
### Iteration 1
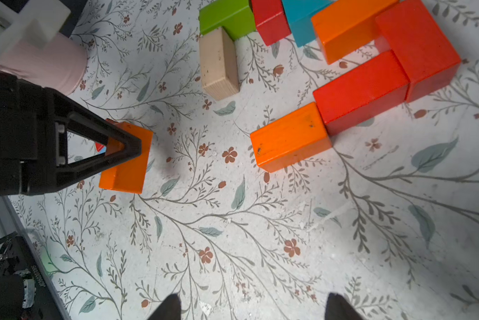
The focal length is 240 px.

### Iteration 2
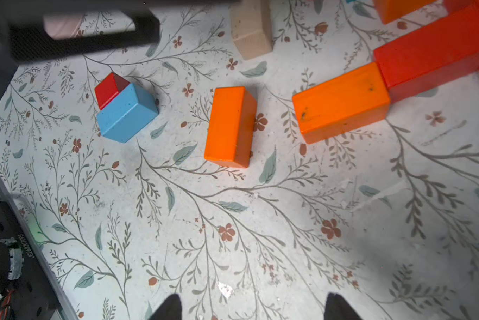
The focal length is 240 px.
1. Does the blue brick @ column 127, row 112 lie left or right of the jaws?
left
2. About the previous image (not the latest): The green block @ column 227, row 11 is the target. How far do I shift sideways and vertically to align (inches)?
left 1.3, then up 4.6
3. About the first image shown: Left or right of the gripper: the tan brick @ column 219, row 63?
left
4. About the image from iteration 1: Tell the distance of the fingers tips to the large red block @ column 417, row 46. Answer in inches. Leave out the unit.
7.2
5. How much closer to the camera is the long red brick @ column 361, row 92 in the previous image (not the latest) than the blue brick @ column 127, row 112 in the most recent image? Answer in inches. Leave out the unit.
2.8
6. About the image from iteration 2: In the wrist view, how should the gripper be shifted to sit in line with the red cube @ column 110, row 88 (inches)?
left 6.3, then up 2.0
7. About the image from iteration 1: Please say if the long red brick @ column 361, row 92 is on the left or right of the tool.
right
